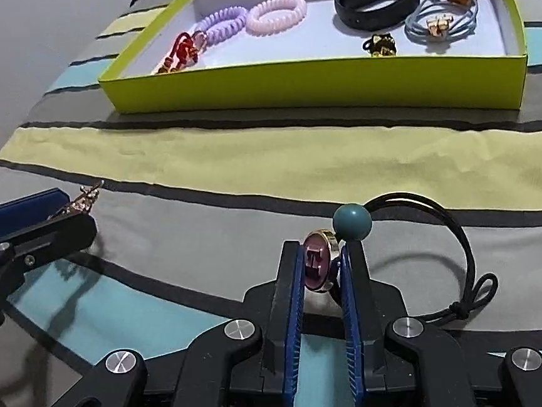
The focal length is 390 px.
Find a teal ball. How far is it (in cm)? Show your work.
Pixel: (353, 221)
Endpoints: (332, 222), (371, 222)
Size in pixels = 371 - 332 = 39 px
True size ≈ 1.3 cm
Depth = focal length × true size / size in pixels = 390 × 1.3 / 39 = 13.0 cm
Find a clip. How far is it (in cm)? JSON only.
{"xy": [86, 197], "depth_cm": 17.6}
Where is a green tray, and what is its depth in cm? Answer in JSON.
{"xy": [321, 94], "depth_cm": 20.4}
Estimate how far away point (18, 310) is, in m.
0.16
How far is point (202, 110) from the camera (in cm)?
24.2
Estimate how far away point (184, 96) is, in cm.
23.2
